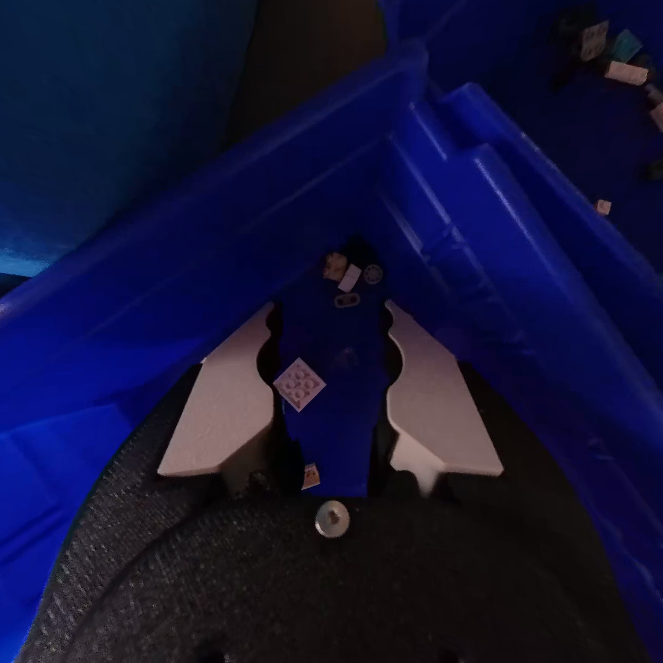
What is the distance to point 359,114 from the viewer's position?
0.273 ft

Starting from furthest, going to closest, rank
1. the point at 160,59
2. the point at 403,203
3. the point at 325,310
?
the point at 325,310, the point at 403,203, the point at 160,59

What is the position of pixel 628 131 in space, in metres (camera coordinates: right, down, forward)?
(0.192, -0.129, 0.179)

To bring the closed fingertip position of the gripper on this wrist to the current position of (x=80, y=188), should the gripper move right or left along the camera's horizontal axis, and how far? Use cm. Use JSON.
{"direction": "left", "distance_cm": 6.3}

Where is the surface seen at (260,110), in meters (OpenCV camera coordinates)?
(-0.045, -0.140, 0.176)

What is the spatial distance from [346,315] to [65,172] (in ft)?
0.44

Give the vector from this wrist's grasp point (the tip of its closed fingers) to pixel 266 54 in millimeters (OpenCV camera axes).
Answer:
(-41, -159, 23)

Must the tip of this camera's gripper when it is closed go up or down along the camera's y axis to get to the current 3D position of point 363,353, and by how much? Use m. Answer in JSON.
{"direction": "down", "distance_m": 0.030}

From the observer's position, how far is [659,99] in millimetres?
176

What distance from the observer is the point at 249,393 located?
81 millimetres

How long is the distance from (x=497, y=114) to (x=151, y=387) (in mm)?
206

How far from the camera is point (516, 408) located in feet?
0.45

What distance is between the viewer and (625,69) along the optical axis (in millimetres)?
174

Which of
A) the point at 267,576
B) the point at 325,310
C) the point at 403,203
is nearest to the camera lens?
the point at 267,576

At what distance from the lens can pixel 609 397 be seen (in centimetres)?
8.6

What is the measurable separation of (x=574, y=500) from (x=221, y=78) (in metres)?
0.19

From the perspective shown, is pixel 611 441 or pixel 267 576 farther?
pixel 611 441

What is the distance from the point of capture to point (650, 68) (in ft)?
0.58

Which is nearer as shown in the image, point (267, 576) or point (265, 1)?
point (267, 576)

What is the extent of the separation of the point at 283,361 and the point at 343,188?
0.336 feet

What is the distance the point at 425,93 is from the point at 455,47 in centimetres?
6.8

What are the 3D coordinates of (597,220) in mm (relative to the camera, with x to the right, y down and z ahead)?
(74, -31, 78)

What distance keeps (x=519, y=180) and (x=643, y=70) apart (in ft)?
0.67

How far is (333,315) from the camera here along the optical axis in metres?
0.17

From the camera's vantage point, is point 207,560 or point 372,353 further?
point 372,353

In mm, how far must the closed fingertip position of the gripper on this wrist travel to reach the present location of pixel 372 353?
44

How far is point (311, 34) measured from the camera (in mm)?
177
